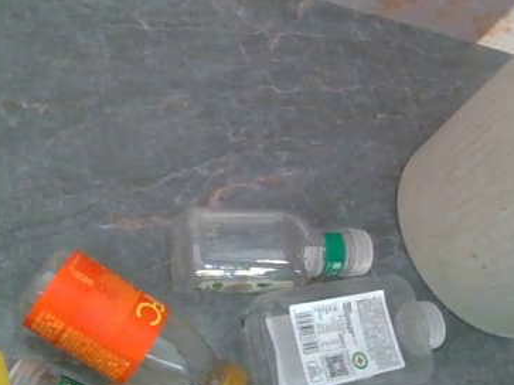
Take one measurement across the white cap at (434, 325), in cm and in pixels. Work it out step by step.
Real size ~ 3.5 cm
Edges: (427, 302), (440, 344)
Apparent size = sqrt((440 - 427)**2 + (344 - 302)**2) = 44 px
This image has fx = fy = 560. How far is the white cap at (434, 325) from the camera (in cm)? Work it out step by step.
Distance from the camera = focal length * real size / apparent size = 560 * 3.5 / 44 = 44.5 cm
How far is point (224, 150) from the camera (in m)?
0.511
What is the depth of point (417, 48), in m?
0.684
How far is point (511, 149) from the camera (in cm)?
40.2
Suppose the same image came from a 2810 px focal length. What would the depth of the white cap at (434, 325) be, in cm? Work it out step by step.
Distance from the camera = focal length * real size / apparent size = 2810 * 3.5 / 44 = 223.5 cm
